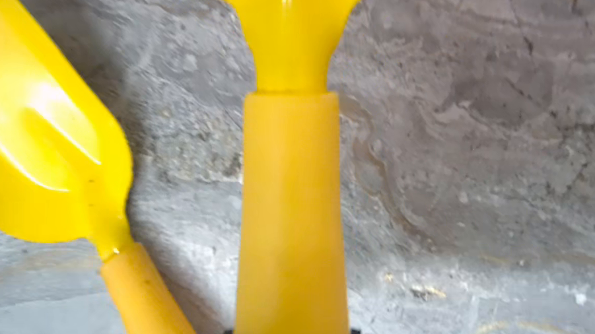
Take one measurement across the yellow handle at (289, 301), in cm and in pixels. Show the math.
Physical span ≈ 1.7 cm
Edges: (236, 301), (346, 301)
Apparent span = 346 − 236 = 110 px
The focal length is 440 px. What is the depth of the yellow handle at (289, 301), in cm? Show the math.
Depth = focal length × physical span / apparent span = 440 × 1.7 / 110 = 6.8 cm
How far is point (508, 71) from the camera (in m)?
0.148
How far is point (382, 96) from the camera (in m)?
0.157
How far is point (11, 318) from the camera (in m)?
0.197
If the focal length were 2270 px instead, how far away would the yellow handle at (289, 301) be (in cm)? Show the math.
Depth = focal length × physical span / apparent span = 2270 × 1.7 / 110 = 35.1 cm
